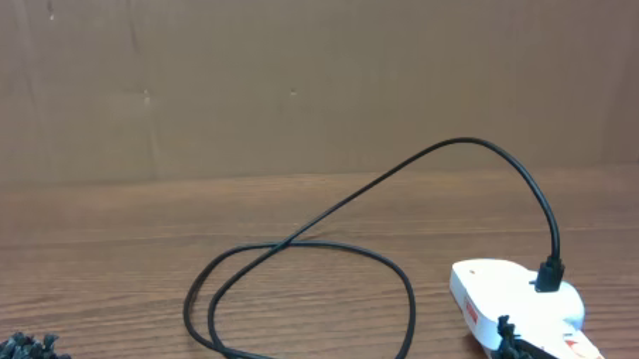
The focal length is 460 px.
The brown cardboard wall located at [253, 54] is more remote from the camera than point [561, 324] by 27.2 cm.
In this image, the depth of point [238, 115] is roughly 60.2 cm.
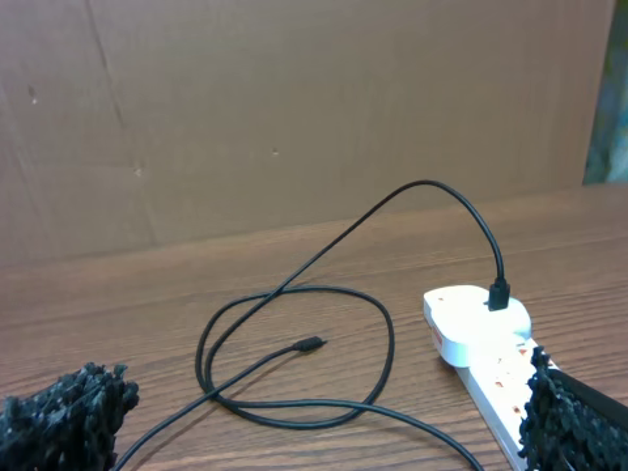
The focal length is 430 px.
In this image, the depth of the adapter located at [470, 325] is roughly 30.6 cm.
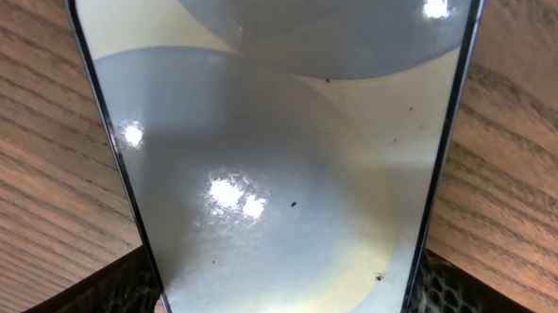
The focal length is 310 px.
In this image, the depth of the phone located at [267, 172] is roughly 7.1 cm.
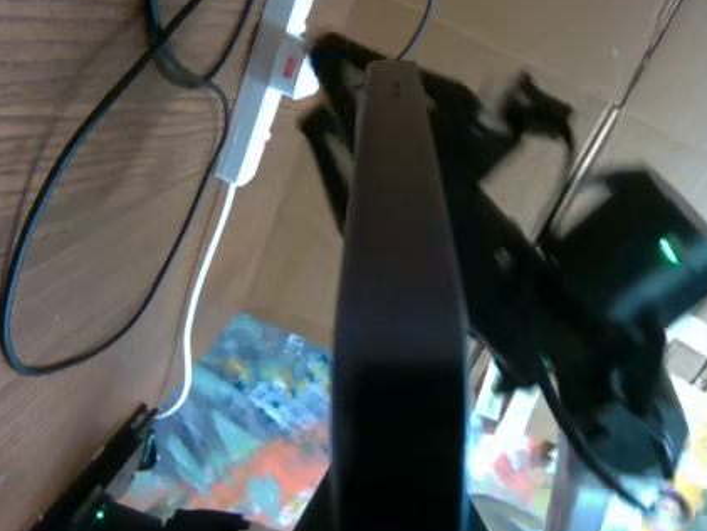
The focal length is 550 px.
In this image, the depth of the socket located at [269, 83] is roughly 48.6 cm.
